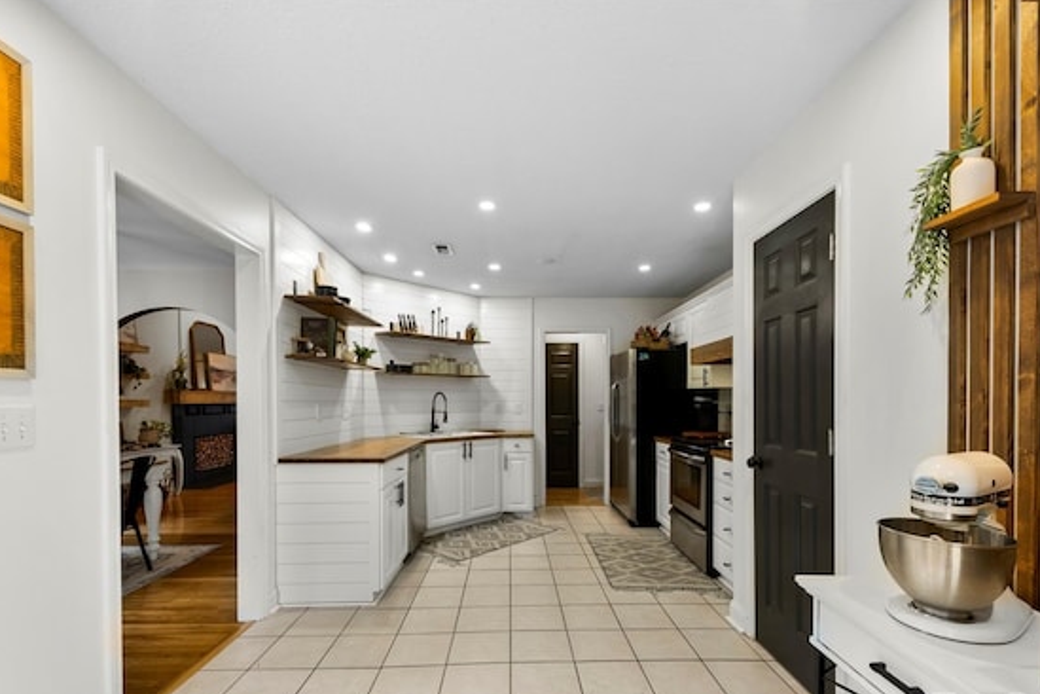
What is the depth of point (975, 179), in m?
1.27
